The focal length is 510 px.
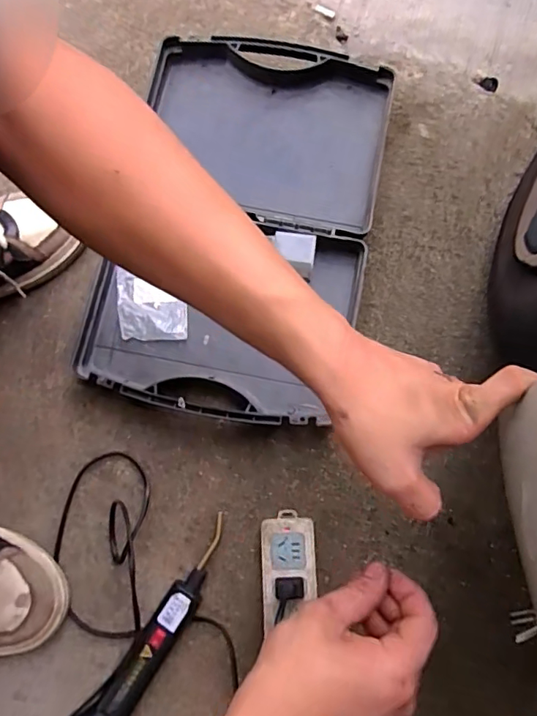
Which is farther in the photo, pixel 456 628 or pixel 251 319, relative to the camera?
pixel 456 628

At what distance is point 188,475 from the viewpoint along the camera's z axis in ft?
1.84

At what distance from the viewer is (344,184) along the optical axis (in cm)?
62.4

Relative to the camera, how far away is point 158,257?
27.4 centimetres

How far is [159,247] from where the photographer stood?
0.27m

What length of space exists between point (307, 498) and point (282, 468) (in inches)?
1.63

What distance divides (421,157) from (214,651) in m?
0.62

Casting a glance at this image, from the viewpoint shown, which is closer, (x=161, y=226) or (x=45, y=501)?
(x=161, y=226)

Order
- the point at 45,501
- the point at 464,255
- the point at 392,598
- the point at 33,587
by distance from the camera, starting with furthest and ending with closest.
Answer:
the point at 464,255
the point at 45,501
the point at 33,587
the point at 392,598

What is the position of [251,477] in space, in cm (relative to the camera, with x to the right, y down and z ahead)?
(-1.9, 13.2, 56.2)

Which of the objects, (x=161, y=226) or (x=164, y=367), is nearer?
(x=161, y=226)

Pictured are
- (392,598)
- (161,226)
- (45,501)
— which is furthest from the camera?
(45,501)

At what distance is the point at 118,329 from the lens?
0.59 m

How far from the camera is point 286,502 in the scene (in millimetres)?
557

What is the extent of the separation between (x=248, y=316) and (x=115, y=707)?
0.43m

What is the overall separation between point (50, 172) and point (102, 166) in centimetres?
3.2

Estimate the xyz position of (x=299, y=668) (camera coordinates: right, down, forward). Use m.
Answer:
(0.017, 0.165, 0.272)

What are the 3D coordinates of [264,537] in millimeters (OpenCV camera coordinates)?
(-4, 183, 520)

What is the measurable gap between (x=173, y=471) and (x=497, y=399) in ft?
1.23

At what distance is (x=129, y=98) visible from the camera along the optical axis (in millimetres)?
264

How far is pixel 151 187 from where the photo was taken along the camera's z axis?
252 mm

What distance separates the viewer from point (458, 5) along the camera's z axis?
2.383ft

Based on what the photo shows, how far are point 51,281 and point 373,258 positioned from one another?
0.39m
